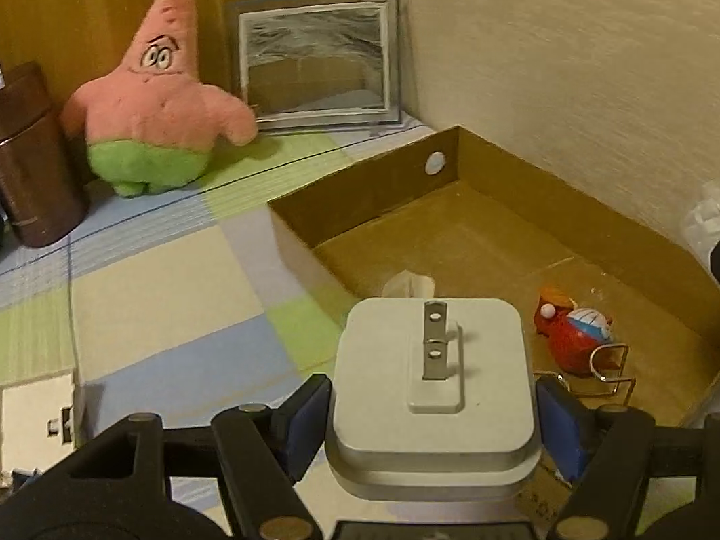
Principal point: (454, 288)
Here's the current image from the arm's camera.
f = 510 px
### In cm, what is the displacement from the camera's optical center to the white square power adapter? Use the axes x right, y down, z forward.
(-0.1, 3.1, 13.1)

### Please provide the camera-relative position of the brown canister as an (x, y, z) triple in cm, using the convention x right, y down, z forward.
(-43.9, -15.3, 37.0)

